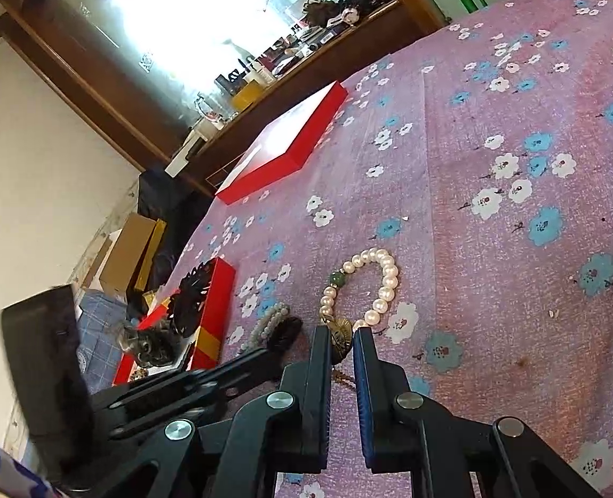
[INFO] the surface at column 143, row 51 camera distance: 122 cm.
[INFO] the surface at column 466, row 45 camera distance: 38 cm.
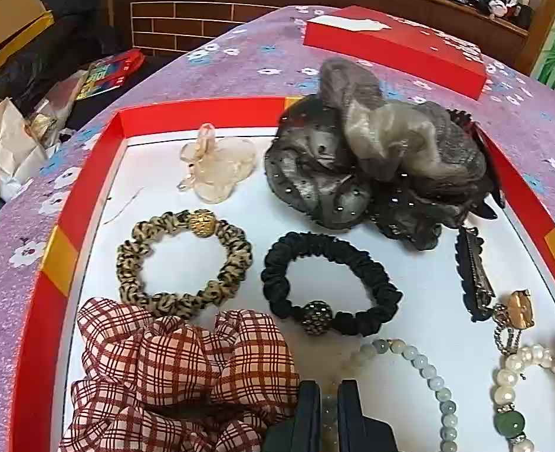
[INFO] the plaid scrunchie near column 167, row 393 camera distance: 9 cm.
[INFO] the red-rimmed white tray near column 38, row 316 camera distance: 11 cm.
